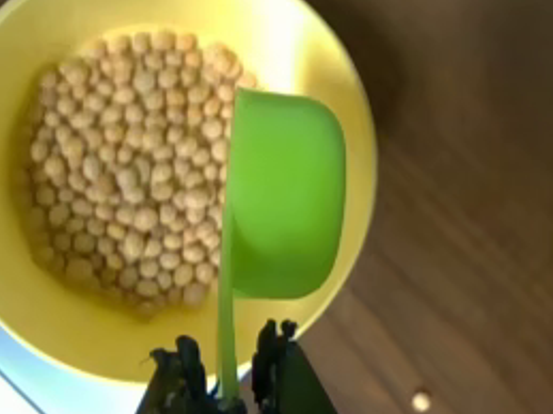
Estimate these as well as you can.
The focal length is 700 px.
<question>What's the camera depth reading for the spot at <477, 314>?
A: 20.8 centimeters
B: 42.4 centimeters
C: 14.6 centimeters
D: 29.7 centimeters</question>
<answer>D</answer>
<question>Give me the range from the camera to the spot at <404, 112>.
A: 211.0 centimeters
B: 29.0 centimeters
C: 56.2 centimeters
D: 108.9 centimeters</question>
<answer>B</answer>
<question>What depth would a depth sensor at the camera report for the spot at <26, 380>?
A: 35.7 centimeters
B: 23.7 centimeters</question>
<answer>B</answer>
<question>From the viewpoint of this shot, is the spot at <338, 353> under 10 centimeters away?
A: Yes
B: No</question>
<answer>B</answer>
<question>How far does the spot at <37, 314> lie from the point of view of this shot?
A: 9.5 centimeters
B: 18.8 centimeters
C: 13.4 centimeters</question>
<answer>B</answer>
